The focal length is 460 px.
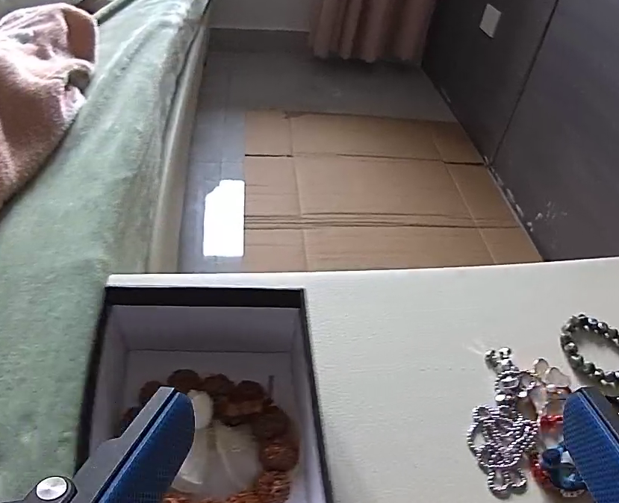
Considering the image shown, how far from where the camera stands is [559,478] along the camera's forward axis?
210 mm

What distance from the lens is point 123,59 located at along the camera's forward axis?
526mm

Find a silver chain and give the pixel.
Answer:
(496,437)

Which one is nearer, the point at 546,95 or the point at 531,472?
the point at 531,472

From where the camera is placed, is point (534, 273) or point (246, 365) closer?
point (246, 365)

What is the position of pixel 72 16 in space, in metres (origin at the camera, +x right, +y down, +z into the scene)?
(-0.323, -0.304, 0.488)

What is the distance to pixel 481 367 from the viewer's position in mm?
274

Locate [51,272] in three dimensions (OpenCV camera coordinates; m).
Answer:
(-0.185, 0.013, 0.290)

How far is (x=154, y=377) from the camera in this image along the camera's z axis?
0.799ft

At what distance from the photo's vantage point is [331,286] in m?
0.31

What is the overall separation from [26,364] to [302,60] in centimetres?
160.6

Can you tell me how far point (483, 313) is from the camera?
304 mm

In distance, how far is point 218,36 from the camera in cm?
156.5

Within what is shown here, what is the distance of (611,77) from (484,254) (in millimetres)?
494

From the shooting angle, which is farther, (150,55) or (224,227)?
(224,227)

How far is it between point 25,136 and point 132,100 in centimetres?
15.3

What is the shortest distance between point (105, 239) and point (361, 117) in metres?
1.15

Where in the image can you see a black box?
(287, 371)

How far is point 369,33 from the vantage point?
1.48 meters
